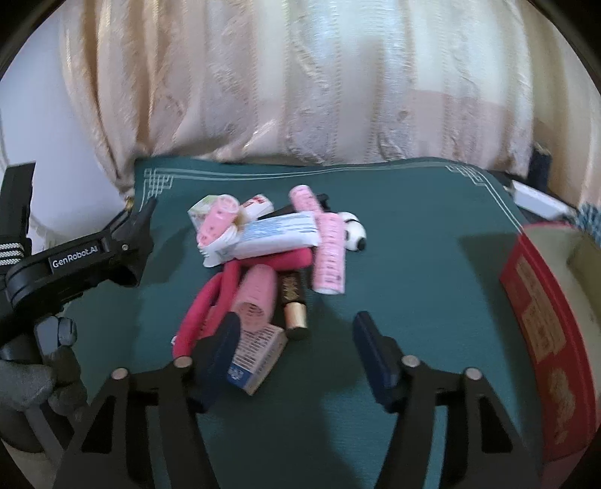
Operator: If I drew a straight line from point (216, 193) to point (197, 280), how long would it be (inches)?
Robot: about 9.5 in
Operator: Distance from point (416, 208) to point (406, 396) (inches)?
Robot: about 10.8 in
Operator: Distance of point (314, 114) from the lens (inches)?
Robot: about 13.1 in
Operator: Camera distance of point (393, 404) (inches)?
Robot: about 2.5 in
